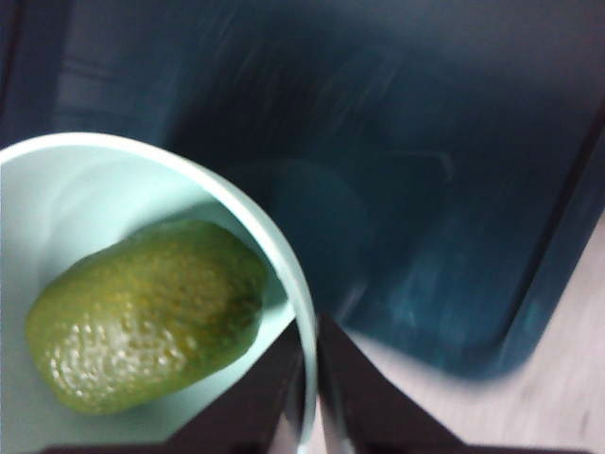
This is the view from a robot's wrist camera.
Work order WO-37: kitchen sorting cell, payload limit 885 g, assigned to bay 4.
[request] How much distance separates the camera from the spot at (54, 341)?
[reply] about 120 millimeters
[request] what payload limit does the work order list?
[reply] The work order lists a payload limit of 885 g.
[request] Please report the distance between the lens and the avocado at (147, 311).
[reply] about 117 millimeters
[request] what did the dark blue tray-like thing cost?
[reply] Can't tell from a photo
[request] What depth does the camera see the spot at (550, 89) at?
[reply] about 159 millimeters
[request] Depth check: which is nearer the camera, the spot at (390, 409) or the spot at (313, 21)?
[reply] the spot at (390, 409)
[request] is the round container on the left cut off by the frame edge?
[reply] Yes, it's cut off
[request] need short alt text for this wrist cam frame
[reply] Green avocado in a pale mint bowl
